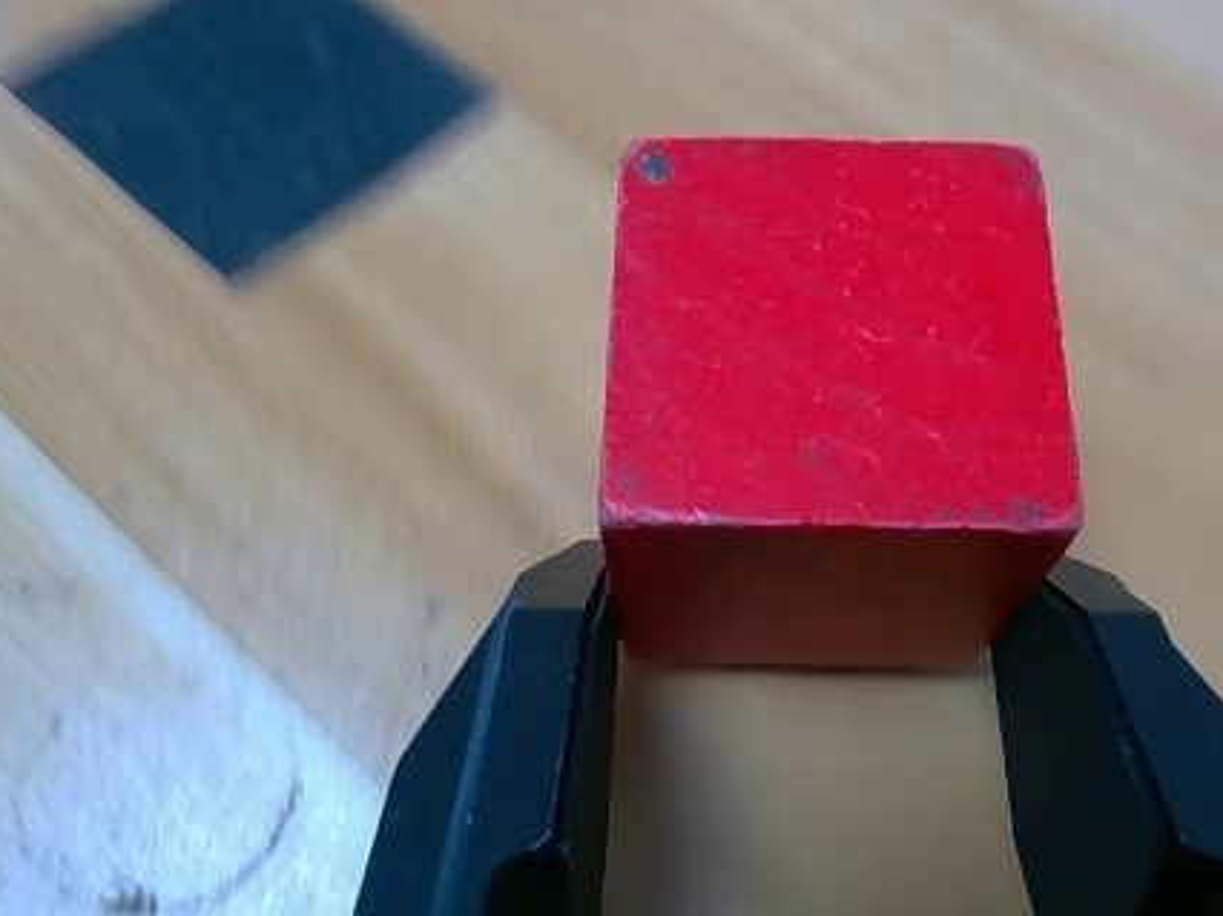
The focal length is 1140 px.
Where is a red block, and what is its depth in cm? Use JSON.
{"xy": [839, 475], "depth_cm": 9.5}
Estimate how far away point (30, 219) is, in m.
0.161
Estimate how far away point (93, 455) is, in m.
0.144
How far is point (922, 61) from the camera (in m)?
0.184
